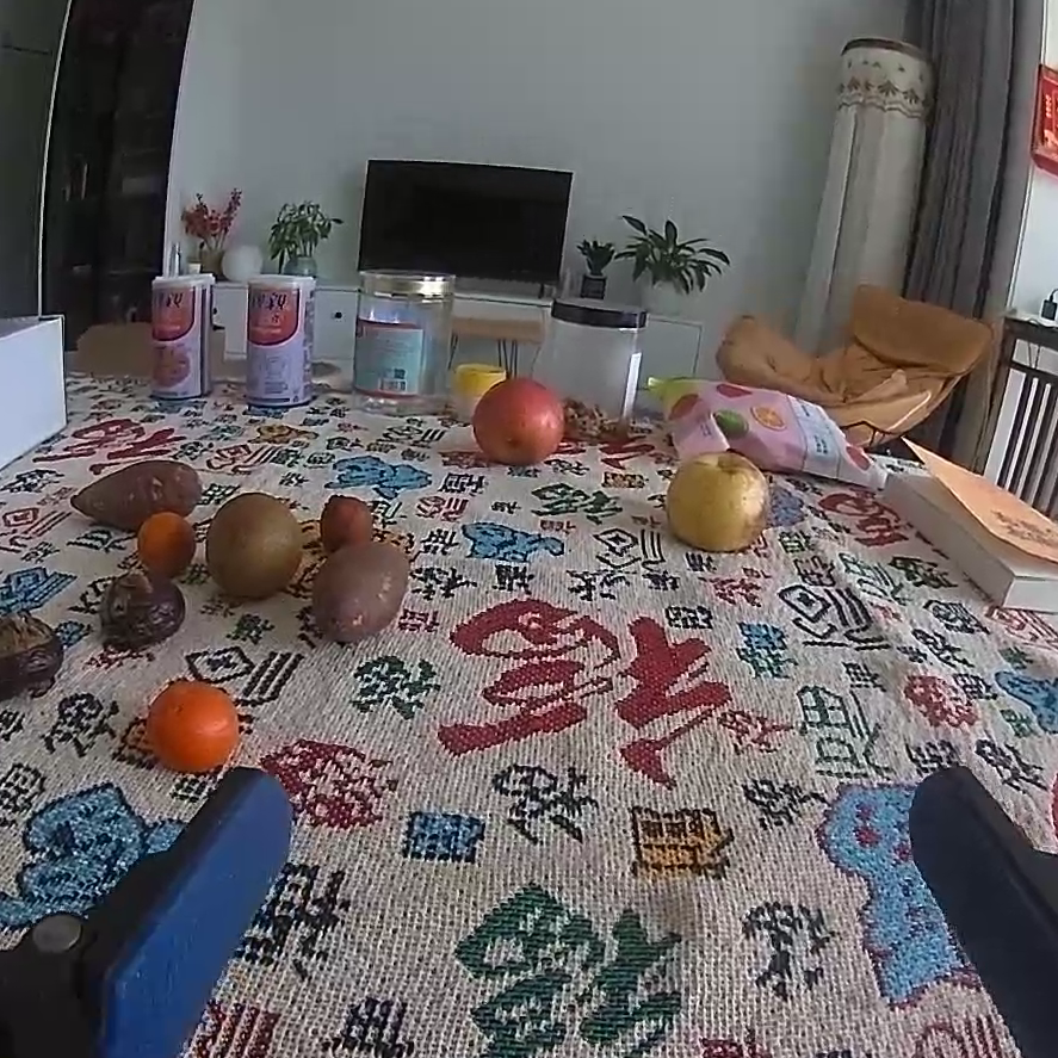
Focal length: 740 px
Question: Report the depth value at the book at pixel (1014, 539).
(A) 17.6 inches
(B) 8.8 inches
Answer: A

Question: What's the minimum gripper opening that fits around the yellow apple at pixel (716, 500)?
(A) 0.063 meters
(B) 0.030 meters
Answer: A

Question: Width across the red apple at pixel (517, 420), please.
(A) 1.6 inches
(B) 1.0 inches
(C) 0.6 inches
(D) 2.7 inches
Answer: D

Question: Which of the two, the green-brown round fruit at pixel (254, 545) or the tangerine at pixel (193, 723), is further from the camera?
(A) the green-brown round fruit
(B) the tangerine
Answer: A

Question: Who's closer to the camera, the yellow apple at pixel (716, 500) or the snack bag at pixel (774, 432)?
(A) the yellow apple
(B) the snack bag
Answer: A

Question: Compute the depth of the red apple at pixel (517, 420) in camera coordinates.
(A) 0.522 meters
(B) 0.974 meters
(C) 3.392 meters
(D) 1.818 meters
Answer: A

